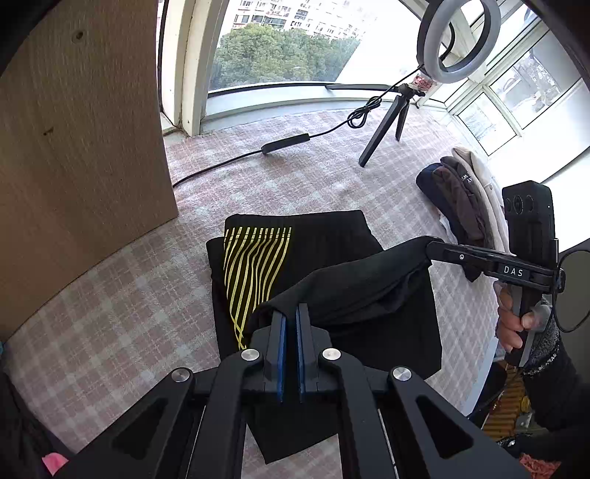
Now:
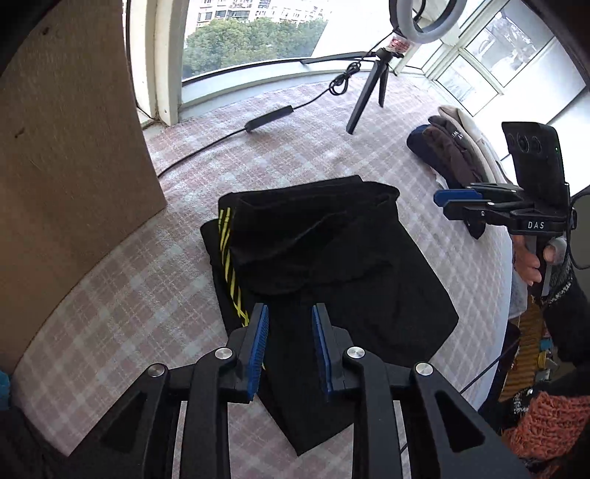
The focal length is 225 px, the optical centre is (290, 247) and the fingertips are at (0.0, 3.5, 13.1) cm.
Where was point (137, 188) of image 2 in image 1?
[152, 194]
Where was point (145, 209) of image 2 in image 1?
[157, 216]
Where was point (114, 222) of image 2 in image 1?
[127, 224]
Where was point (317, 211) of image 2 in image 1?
[318, 240]
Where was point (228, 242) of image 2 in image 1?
[232, 260]
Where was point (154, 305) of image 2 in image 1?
[155, 306]
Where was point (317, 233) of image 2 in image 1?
[315, 262]
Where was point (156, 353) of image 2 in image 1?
[149, 349]
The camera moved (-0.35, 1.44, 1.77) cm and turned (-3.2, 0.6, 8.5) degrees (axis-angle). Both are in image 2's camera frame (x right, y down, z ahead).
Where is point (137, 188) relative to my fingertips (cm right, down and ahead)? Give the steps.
In image 1: (152, 194)
Lens distortion: too large to triangulate
Estimated depth ≈ 15.4 cm
Right of the camera ≈ -13.0 cm
Down from the camera ≈ -5.1 cm
From the fingertips = (right, down, depth) - fingertips = (-13.0, -5.1, 15.4) - (0.0, 3.5, 13.1) = (-13.0, -8.6, 2.3) cm
Between the fingers? no
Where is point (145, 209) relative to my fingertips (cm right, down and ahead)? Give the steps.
In image 1: (157, 216)
Lens distortion: too large to triangulate
Estimated depth ≈ 17.9 cm
Right of the camera ≈ -13.7 cm
Down from the camera ≈ -3.6 cm
From the fingertips = (right, down, depth) - fingertips = (-13.7, -3.6, 17.9) - (0.0, 3.5, 13.1) = (-13.7, -7.1, 4.8) cm
Between the fingers? no
